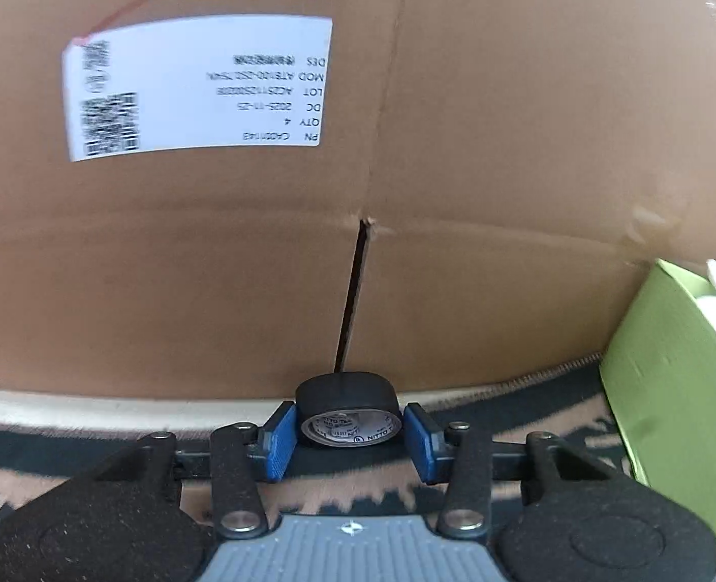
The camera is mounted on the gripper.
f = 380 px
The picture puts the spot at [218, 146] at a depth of 10 centimeters.
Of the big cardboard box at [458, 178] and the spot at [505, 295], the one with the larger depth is the spot at [505, 295].
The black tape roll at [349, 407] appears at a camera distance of 14 centimeters.
